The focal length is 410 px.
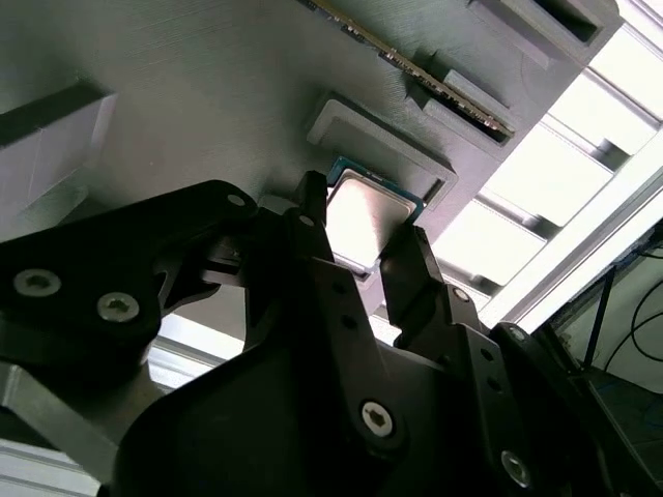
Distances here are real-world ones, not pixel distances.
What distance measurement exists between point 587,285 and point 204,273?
198mm

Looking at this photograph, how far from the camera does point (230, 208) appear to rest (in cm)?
10.7

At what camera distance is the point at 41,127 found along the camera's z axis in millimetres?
117

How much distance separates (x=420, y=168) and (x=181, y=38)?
0.315ft

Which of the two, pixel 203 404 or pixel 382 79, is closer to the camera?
pixel 203 404

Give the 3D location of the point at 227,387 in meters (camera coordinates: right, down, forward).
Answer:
(-0.016, 0.023, 0.065)

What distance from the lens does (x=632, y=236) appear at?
0.19 m

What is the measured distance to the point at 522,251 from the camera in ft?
0.65

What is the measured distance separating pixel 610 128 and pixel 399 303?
0.12 metres

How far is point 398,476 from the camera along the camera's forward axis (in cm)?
6.2

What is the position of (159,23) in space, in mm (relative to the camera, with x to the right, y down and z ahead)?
(-58, -75, 137)

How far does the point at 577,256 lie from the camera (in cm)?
19.9

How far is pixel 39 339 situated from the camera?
2.41 inches

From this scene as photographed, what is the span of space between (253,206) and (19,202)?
7.4 cm

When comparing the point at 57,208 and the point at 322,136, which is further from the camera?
the point at 57,208

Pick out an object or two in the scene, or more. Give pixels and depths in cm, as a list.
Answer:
- cpu (365, 212): 15.4 cm

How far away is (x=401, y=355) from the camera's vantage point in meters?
0.09

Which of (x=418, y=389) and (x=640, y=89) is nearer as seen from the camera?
(x=418, y=389)
